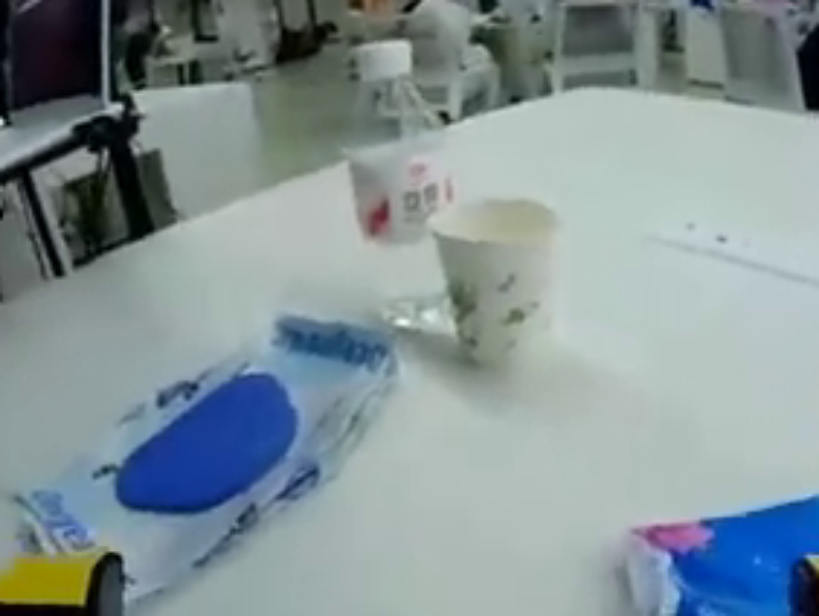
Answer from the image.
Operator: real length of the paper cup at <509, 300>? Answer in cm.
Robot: 9.2
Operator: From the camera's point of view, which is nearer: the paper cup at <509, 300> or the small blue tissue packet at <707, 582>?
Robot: small blue tissue packet
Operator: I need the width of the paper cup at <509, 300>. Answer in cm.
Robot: 5.3
